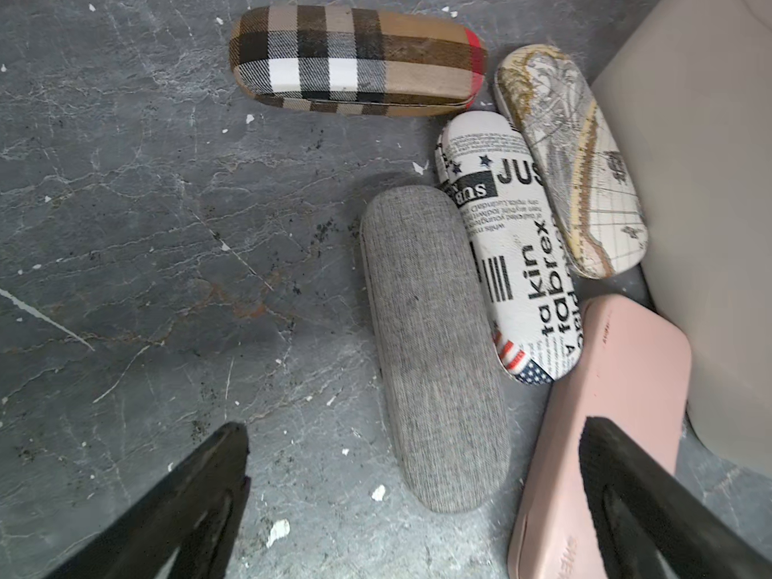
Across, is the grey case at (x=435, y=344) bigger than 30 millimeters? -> Yes
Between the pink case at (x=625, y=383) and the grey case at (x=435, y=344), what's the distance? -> 117 millimeters
